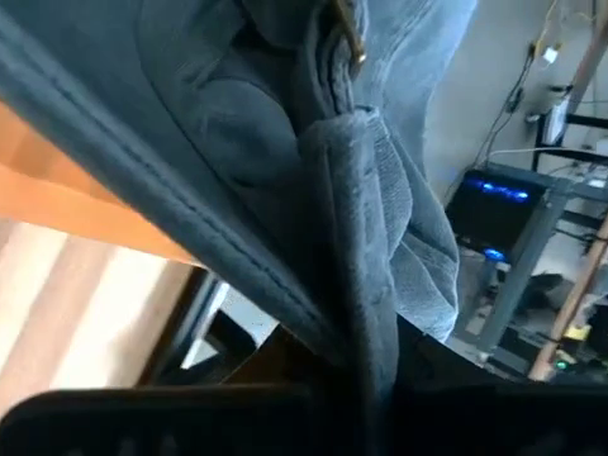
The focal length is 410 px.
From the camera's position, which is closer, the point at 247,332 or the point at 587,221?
the point at 247,332

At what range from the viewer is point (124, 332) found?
0.297 metres

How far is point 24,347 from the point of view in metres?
0.249

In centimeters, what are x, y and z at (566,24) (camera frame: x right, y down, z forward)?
(199.3, -154.2, 311.0)

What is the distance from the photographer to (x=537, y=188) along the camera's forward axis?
254.8cm

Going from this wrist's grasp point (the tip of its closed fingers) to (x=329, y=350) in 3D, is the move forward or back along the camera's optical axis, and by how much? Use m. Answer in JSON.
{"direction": "back", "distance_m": 0.042}

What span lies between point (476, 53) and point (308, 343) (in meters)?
2.704

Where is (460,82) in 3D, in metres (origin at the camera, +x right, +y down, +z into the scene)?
(0.890, -0.825, 2.339)

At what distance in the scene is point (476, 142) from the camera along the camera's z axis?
9.033 feet

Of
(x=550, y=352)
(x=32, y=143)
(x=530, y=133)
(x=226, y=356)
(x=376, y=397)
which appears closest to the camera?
(x=376, y=397)

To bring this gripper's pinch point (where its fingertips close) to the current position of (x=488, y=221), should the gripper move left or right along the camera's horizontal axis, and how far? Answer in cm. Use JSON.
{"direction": "right", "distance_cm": 114.2}

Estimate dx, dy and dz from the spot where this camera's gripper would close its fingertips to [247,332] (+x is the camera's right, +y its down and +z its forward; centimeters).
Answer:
(-6.1, 7.7, 26.7)

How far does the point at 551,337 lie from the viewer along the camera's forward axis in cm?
256.4

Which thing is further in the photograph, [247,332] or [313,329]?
[247,332]

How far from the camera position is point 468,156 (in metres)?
2.736

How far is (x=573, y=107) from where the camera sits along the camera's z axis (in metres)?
3.489

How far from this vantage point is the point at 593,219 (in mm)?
2779

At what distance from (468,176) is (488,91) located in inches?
21.75

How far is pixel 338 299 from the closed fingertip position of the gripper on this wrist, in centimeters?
3.4

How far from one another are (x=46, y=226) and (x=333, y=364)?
0.167 m

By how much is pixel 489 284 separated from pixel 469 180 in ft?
2.408

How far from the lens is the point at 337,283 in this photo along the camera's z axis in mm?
78

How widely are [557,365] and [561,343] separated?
0.544 ft

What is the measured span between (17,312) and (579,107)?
4.441m

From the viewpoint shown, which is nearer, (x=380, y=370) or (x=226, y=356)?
(x=380, y=370)

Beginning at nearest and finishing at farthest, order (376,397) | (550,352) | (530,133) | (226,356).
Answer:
(376,397)
(226,356)
(550,352)
(530,133)

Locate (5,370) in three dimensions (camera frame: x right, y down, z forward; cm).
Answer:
(-18.2, 8.7, 24.6)
